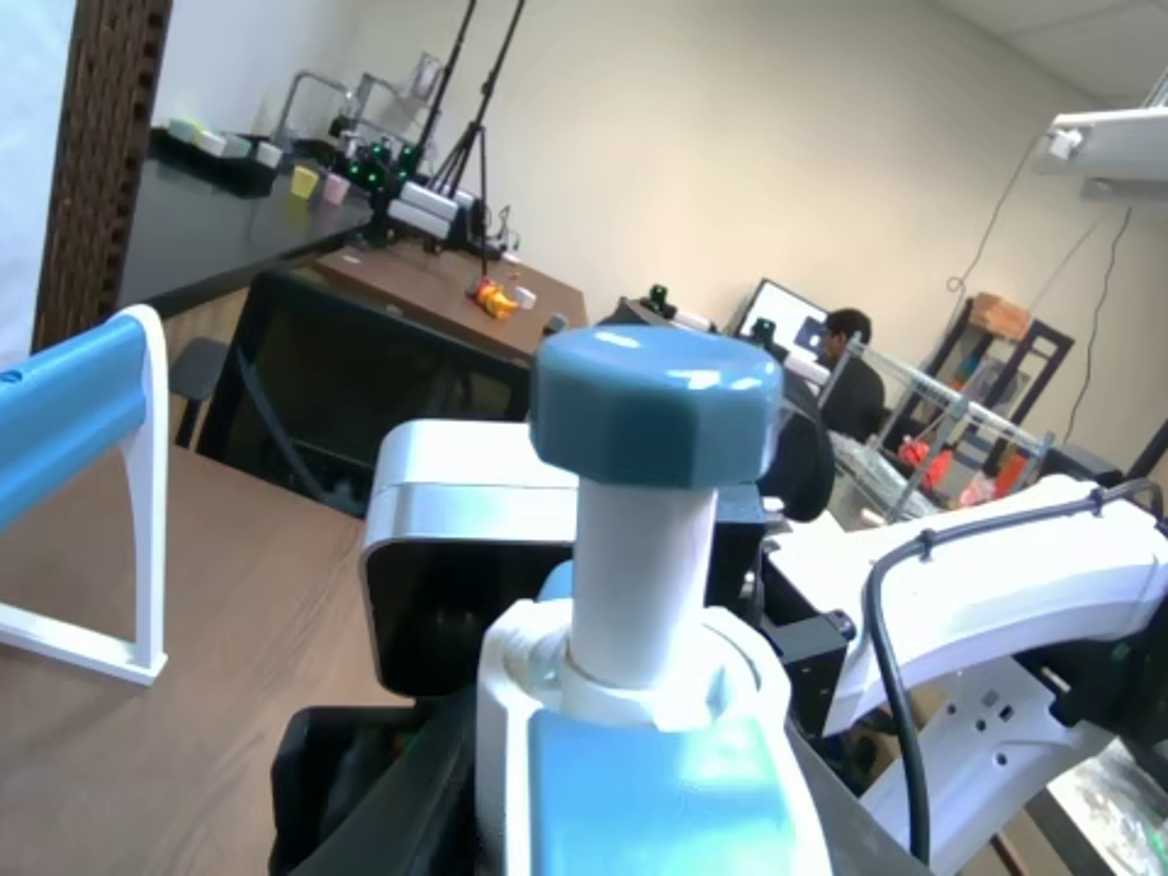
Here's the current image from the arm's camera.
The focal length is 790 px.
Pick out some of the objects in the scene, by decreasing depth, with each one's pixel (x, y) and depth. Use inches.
cardboard box: [991, 312]; 185.8 in
computer monitor: [799, 324]; 173.8 in
orange toy: [487, 293]; 116.1 in
black office chair: [312, 383]; 46.0 in

